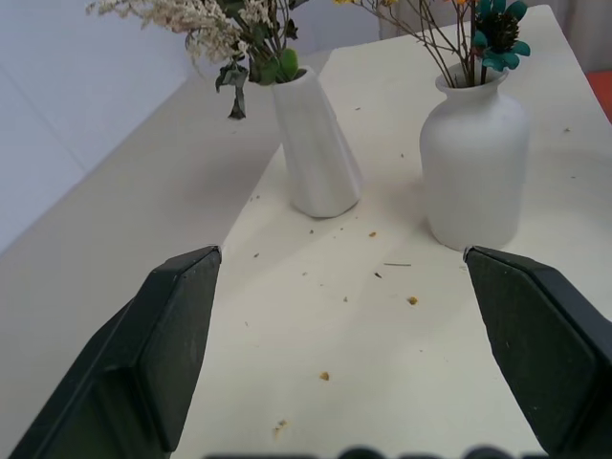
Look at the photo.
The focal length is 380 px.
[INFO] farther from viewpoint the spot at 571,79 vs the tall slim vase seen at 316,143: spot at 571,79
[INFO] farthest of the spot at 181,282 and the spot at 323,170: spot at 323,170
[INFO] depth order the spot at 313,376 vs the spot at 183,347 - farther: spot at 313,376
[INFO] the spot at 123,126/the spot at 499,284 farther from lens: spot at 123,126
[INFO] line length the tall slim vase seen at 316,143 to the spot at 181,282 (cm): 29.7
